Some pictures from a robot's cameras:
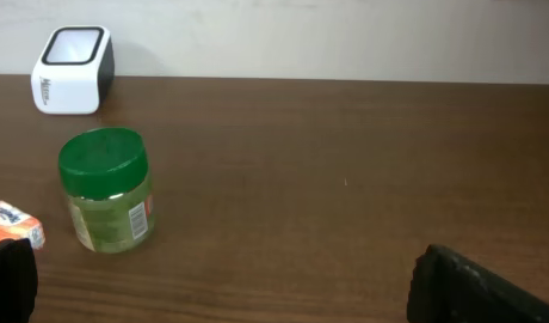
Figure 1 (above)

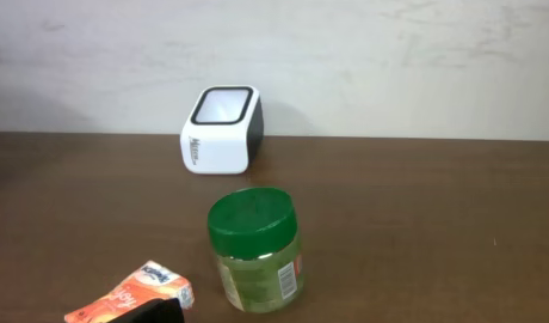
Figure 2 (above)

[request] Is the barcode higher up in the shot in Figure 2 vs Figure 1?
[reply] no
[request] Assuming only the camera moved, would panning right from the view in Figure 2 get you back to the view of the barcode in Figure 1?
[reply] yes
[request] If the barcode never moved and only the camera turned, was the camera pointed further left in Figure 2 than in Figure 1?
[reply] yes
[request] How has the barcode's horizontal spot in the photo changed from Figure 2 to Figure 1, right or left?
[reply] left
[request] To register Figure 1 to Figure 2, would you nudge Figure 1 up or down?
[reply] down
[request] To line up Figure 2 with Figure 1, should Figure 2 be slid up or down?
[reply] up
